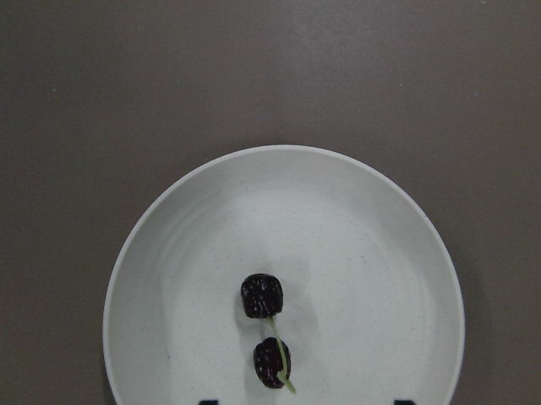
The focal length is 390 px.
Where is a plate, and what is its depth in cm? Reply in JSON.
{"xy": [370, 320], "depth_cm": 24.1}
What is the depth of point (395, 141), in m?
0.261
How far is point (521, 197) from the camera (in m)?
0.262
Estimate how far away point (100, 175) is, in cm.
24.5
